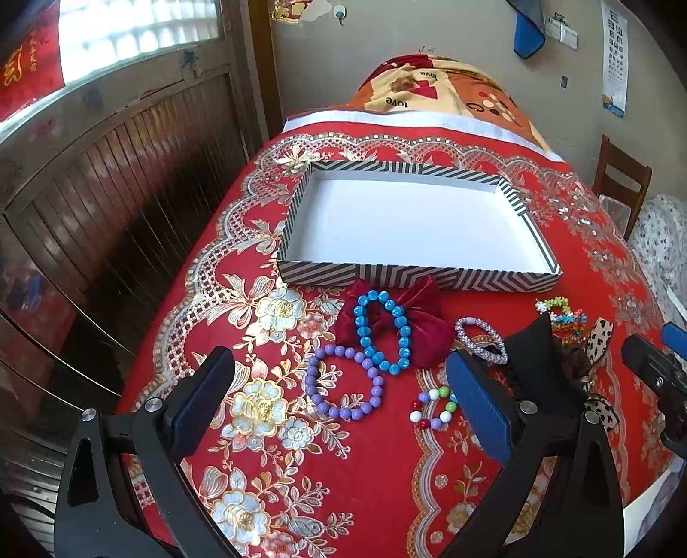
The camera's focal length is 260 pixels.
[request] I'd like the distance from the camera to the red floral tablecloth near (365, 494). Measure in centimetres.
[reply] 15.3 cm
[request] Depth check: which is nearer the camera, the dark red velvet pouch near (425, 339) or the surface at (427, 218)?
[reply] The dark red velvet pouch near (425, 339)
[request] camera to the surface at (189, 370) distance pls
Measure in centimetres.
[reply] 22.1 cm
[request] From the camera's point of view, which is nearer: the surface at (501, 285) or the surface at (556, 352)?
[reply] The surface at (556, 352)
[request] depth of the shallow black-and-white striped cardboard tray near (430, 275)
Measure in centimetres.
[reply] 22.8 cm
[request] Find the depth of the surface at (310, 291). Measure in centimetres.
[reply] 27.6 cm
